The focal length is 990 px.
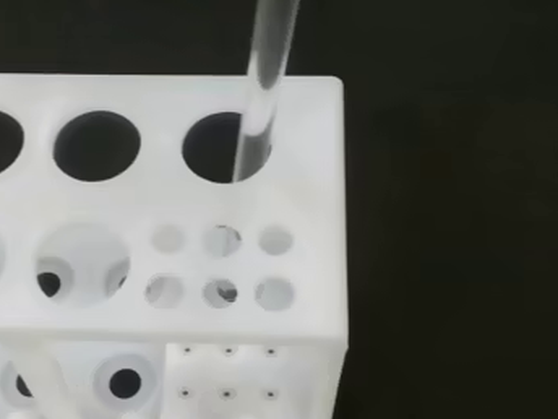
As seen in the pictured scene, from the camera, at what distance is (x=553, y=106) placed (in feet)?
1.156

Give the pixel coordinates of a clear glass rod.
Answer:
[278, 13]

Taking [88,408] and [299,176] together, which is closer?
[299,176]

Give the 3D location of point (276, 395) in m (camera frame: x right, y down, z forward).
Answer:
(-0.001, 0.054, 0.284)

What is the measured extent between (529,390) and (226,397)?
0.092 m

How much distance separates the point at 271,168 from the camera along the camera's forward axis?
23.6 centimetres

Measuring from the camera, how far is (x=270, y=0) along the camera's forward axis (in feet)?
0.633

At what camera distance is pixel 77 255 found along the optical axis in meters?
0.315

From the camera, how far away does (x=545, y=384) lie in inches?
11.91

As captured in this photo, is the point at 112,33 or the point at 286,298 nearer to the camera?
the point at 286,298

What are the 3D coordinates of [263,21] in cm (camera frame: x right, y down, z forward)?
(-0.3, -3.7, 19.8)

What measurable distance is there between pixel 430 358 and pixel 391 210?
0.052 metres

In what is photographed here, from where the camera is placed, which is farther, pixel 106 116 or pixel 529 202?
pixel 529 202

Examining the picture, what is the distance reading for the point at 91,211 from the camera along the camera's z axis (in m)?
0.229

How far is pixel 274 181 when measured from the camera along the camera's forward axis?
23.4cm

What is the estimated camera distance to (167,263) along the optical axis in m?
0.223

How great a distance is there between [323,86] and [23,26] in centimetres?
16.0

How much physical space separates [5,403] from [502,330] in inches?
6.04
